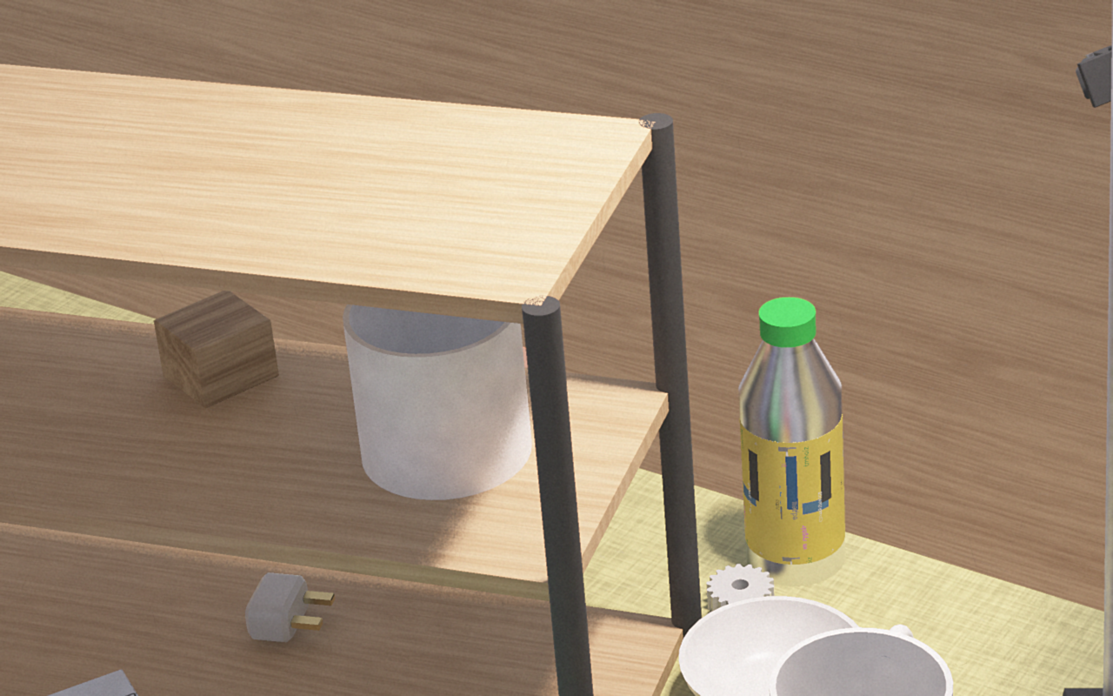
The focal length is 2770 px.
- Say the depth of the charger at (283, 607). I need it in metres.
- Approximately 1.50 m
- What's the extra depth of the bottle at (792, 451) beyond the spot at pixel (194, 236) in metres?
- Approximately 0.21 m
- How far is the block at (216, 348) from me, looking through this camera in metres?
- Approximately 1.42 m
- what is distance between the mug at (437, 401) and the spot at pixel (823, 659)
I need it in metres.
- Approximately 0.23 m
- If I'm looking through this camera, how far away is the mug at (437, 401) in metres?
- Approximately 1.32 m
- Out of the spot at pixel (524, 650) and the spot at pixel (302, 330), which one is the farther away?
- The spot at pixel (302, 330)
- Measure how far the block at (216, 348) and the spot at pixel (996, 547) are from each other. I need it in metres.
- Approximately 1.31 m
- Does the spot at pixel (996, 547) lie beyond 6 m of the camera?
- No
